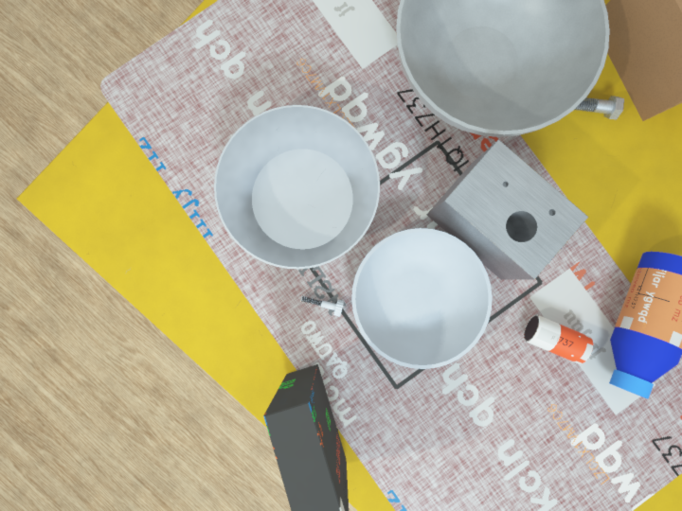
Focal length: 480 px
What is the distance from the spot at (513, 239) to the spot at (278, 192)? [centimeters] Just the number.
21.0
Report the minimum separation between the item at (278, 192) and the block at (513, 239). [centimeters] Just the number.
4.9
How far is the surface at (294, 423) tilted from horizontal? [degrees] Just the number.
0
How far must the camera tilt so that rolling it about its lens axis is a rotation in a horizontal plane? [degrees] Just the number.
3
